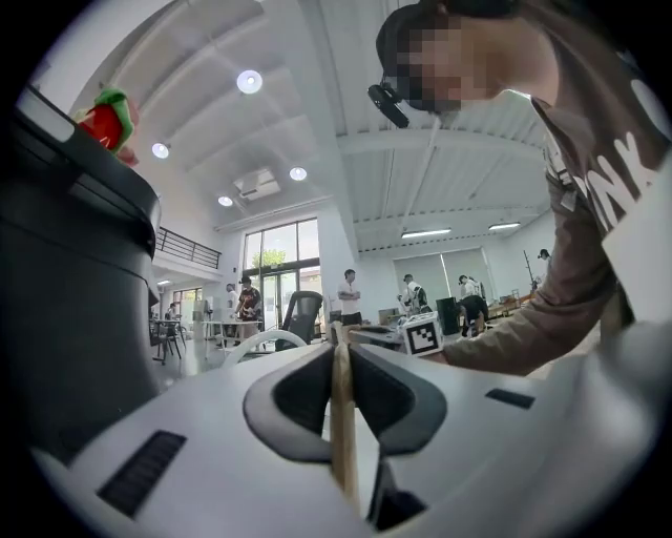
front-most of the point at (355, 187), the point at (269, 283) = the point at (355, 187)
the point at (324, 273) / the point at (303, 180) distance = 3.57 m
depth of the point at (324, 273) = 5.33 m
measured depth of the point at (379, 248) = 5.14 m
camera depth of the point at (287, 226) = 6.41 m
